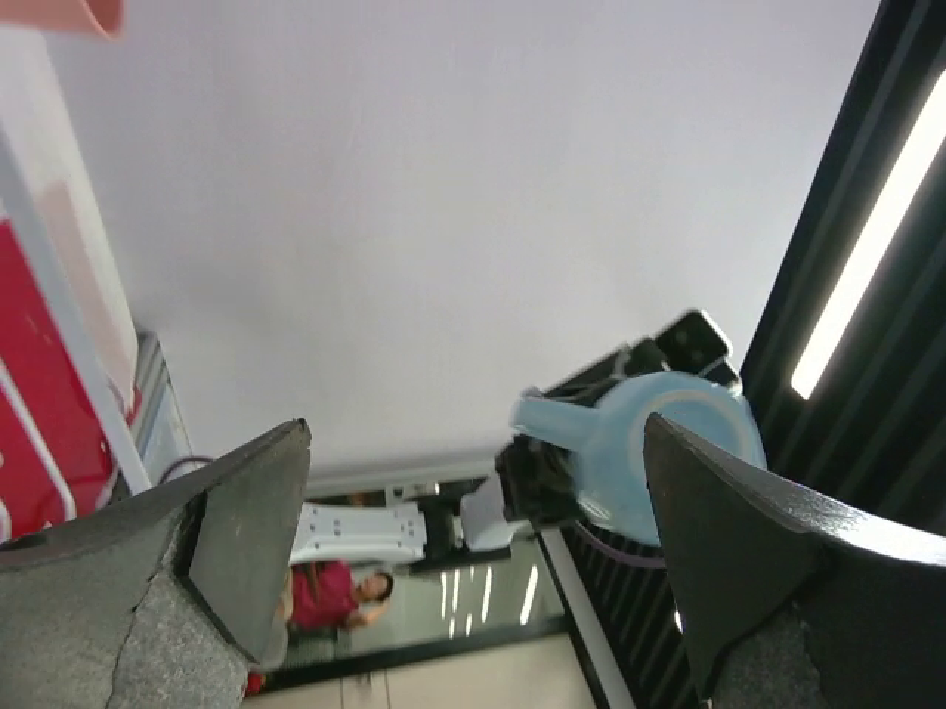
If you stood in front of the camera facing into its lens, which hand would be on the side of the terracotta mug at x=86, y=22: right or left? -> right
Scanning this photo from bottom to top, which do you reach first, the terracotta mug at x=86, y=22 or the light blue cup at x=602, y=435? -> the light blue cup
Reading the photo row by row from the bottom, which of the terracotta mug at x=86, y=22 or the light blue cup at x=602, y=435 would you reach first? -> the light blue cup
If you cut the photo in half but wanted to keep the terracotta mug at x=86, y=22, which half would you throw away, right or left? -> right
